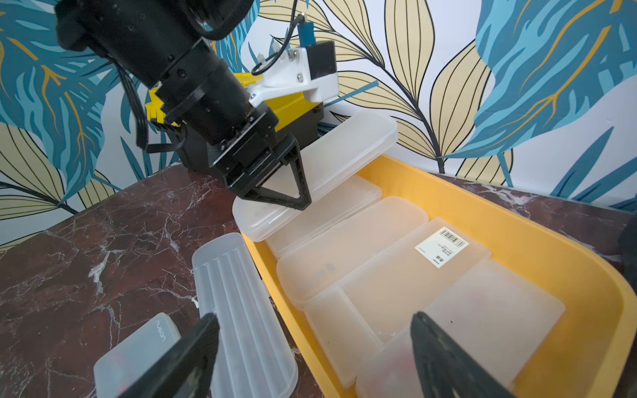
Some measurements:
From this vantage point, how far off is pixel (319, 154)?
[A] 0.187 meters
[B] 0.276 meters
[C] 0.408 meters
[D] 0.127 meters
[B] 0.276 meters
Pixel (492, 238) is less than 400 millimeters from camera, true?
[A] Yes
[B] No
[A] Yes
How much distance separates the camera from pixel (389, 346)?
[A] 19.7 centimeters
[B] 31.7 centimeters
[A] 19.7 centimeters
